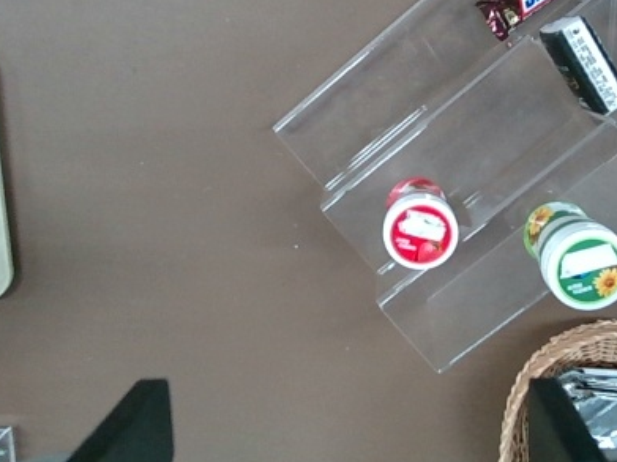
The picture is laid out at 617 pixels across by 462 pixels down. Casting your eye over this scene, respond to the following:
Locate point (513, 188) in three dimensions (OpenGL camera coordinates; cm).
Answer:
(19.2, 3.9, -57.0)

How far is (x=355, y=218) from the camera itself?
57.0 cm

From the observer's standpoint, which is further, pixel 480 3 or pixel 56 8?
pixel 56 8

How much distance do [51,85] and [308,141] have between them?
9.59 inches

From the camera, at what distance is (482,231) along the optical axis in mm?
557

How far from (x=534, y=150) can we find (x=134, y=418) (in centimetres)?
51.8

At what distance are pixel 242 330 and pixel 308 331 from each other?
6.7cm

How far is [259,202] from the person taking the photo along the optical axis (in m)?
0.624

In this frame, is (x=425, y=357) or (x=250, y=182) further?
(x=250, y=182)

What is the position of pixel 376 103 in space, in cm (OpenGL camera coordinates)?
(6.3, 12.0, -58.0)

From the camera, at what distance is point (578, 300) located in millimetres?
357

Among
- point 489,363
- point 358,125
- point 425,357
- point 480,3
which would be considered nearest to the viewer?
point 480,3

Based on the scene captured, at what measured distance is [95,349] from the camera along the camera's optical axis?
0.691m

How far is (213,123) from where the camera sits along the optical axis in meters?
0.606

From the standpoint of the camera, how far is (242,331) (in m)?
0.665

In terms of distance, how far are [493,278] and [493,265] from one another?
0.037ft

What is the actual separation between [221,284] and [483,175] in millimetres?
282

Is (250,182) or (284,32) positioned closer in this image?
(284,32)

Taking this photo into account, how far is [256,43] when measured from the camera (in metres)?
0.578

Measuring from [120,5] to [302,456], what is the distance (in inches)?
19.13

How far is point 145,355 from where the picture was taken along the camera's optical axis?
685 millimetres

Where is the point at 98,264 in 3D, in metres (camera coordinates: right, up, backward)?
(-0.205, -0.031, -0.662)

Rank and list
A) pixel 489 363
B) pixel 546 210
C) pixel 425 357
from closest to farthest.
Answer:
pixel 546 210 < pixel 425 357 < pixel 489 363
